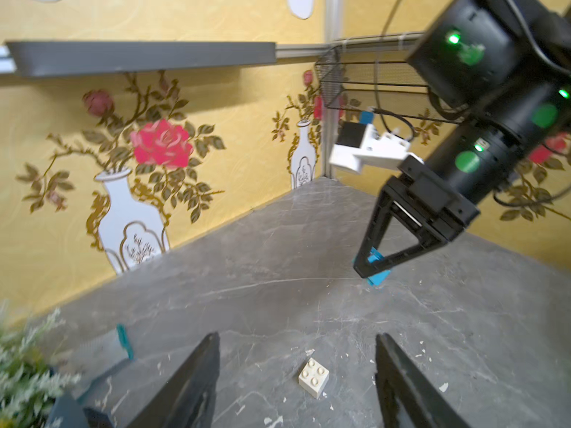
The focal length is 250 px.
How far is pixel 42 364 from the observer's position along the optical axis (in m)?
0.250

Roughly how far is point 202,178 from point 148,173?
0.130m

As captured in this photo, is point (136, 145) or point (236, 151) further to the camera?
point (236, 151)

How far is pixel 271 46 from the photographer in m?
0.486

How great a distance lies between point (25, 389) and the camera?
0.223 meters

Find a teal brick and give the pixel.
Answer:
(377, 278)

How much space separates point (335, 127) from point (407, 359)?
2.905 ft

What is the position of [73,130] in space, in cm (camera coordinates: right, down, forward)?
(-37.9, -14.0, 45.0)

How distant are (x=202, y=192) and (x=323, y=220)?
1.104 ft

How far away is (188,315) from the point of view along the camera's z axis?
46.1cm

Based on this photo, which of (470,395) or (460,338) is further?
(460,338)

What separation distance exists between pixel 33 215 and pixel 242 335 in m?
0.421

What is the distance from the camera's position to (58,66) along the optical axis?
304 mm

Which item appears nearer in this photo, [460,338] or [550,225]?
[460,338]

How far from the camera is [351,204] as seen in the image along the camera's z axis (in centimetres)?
74.8

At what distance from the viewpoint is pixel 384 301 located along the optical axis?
1.495 feet

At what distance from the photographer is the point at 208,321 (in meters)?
0.449

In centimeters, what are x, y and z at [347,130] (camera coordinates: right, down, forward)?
(5.6, -7.1, 21.9)
